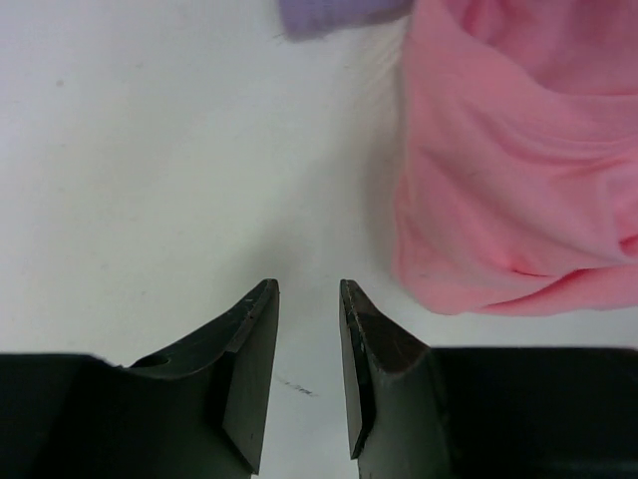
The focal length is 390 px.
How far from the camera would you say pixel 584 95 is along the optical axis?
0.127m

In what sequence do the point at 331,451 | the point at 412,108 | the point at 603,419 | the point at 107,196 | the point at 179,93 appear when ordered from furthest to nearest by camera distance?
the point at 331,451 → the point at 107,196 → the point at 179,93 → the point at 412,108 → the point at 603,419

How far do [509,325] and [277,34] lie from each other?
17.3 cm

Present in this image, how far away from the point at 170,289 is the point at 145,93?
4.05 inches

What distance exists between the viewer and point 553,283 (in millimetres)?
156

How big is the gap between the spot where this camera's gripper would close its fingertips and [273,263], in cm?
5.6

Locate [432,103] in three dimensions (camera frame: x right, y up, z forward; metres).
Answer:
(0.036, 0.047, 0.128)

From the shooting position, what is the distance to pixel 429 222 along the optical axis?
146mm

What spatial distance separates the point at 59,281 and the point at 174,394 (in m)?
0.227

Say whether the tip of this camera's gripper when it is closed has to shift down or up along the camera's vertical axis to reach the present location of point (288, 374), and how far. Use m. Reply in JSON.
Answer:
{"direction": "down", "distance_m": 0.057}

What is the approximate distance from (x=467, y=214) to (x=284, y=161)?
0.287 feet

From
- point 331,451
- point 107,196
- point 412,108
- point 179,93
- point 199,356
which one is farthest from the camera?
point 331,451

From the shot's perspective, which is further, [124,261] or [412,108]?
[124,261]

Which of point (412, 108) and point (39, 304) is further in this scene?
point (39, 304)

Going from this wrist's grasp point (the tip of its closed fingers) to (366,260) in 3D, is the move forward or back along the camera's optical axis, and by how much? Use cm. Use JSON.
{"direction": "forward", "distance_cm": 4.2}

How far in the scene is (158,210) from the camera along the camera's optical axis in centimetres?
20.4

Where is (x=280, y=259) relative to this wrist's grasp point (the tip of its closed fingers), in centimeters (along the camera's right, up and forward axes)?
(-1.5, 0.9, 5.0)

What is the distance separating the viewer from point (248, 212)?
0.641 ft

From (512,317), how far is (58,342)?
0.266 meters

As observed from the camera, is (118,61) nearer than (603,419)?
No

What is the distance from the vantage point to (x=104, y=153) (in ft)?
0.655

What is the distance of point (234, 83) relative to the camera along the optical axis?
0.586ft

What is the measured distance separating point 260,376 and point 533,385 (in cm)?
8.9

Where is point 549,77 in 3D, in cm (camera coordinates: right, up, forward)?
(8.1, 6.0, 13.7)

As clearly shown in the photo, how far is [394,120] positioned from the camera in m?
0.171

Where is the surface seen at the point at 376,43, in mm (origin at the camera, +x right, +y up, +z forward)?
(23, 85, 163)

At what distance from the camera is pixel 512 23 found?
5.85 inches
